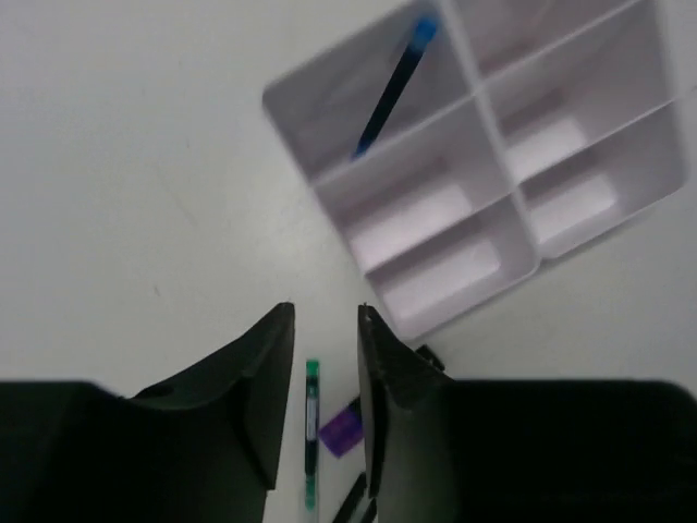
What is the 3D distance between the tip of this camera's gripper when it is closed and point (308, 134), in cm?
13.6

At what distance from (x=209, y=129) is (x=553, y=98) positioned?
0.262 m

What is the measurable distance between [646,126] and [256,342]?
10.25 inches

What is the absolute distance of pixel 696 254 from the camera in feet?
0.997

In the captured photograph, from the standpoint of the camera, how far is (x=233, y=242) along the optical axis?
33.6 centimetres

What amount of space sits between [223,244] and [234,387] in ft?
0.895

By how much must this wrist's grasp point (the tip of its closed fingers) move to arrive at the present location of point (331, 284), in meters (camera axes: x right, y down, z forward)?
(-0.001, -0.002, 0.179)

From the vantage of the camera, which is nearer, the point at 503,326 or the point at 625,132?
the point at 625,132

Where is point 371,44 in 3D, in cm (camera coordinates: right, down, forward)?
(1.5, -10.6, 20.4)

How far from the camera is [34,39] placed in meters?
0.353

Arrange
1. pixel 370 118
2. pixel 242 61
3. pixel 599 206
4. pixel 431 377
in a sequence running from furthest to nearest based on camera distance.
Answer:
pixel 242 61
pixel 599 206
pixel 370 118
pixel 431 377

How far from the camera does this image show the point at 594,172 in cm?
30.8

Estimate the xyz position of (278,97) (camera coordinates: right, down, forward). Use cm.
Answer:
(-3.0, -8.1, 20.5)

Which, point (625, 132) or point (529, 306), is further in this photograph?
point (529, 306)

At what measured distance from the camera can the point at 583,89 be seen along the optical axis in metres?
0.281

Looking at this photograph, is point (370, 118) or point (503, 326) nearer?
point (370, 118)

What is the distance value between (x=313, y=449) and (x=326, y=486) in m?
0.031

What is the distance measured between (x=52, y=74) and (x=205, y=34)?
13.4 centimetres

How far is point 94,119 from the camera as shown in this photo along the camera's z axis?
13.69 inches

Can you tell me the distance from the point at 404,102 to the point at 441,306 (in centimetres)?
14.7

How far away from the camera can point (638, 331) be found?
30.7 centimetres

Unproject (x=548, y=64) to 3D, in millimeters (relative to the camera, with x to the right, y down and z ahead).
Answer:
(113, -109, 229)

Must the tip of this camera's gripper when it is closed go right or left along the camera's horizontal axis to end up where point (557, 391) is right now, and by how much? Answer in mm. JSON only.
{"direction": "right", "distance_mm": 23}

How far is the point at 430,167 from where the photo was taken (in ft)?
1.035

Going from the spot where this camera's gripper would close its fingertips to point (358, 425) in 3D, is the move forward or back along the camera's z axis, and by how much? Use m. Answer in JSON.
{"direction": "back", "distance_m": 0.106}

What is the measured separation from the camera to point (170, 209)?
0.341 m

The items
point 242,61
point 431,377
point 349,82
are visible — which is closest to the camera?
point 431,377
